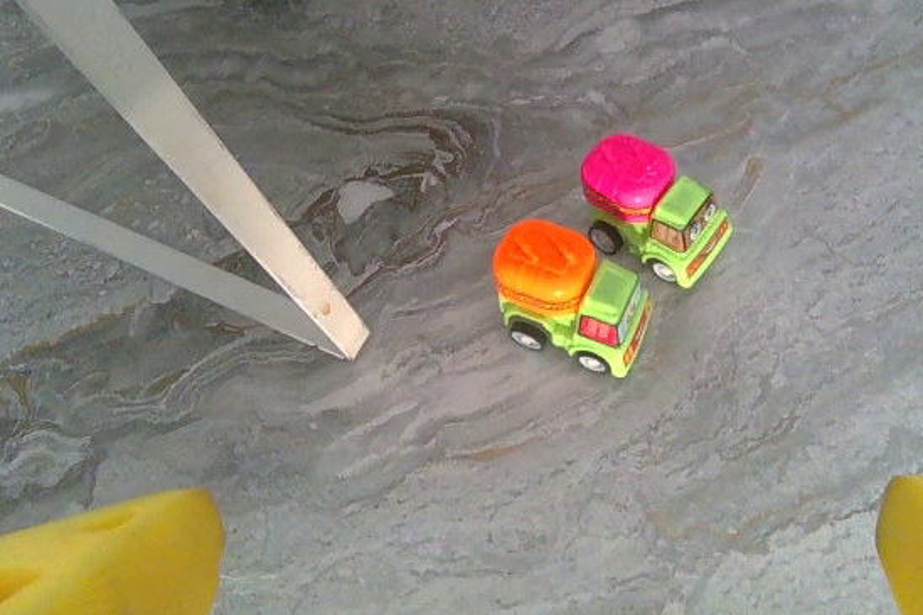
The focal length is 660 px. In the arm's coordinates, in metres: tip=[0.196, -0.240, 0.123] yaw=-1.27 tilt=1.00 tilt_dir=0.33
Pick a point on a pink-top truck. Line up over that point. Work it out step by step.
Pink-top truck: pixel (657, 211)
Spot straight below the gripper: (561, 598)
Offset right in the image ~ 0.034 m
Offset up in the image ~ 0.109 m
Image right, in the arm's axes = (cos(yaw), sin(yaw)) = (cos(-1.27), sin(-1.27)) = (0.296, -0.955)
Image up, in the arm's axes = (-sin(yaw), cos(yaw)) = (0.955, 0.296)
Move = offset right * image right + offset up * image up = 0.034 * (0.296, -0.955) + 0.109 * (0.955, 0.296) = (0.114, 0.000) m
New position = tip + move = (0.196, -0.240) + (0.114, 0.000) = (0.310, -0.240) m
Length of the move = sqrt(0.114**2 + 0.000**2) = 0.114 m
Lined up to begin with (within 0.02 m)? 0.114 >= 0.02, so no
